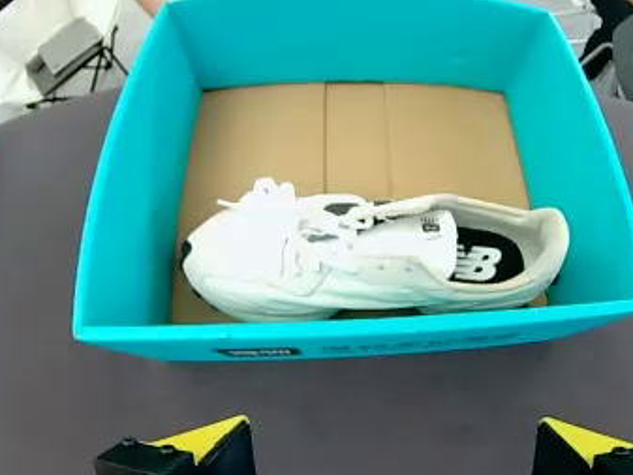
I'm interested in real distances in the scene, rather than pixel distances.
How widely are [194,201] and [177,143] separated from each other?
0.198 ft

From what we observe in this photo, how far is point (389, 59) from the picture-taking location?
387mm

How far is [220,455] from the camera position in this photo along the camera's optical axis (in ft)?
0.291

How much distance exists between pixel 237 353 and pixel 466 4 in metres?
0.359

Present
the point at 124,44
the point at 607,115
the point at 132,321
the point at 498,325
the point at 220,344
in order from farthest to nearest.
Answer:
the point at 124,44, the point at 607,115, the point at 132,321, the point at 220,344, the point at 498,325

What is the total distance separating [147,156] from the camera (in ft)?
0.992

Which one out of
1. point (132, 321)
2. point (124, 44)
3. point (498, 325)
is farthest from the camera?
point (124, 44)

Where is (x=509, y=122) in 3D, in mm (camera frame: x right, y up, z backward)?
(213, 137, -400)

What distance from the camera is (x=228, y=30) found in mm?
348

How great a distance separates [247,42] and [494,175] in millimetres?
289

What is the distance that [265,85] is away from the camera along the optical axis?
426mm

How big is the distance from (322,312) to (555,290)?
0.219m

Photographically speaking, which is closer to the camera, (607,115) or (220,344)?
(220,344)

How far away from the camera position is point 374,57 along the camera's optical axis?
38.5 centimetres

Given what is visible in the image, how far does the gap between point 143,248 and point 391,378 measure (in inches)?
9.07

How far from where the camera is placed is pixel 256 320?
29.5 centimetres

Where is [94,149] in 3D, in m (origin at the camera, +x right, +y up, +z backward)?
(-0.276, 0.112, -0.424)

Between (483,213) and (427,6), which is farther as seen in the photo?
(427,6)

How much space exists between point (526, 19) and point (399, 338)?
33.0cm

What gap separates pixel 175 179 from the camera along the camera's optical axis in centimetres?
36.5

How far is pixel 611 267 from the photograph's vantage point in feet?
0.768

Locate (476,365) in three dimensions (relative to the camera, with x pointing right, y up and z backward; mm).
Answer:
(138, -111, -312)

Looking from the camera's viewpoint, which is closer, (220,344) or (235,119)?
(220,344)
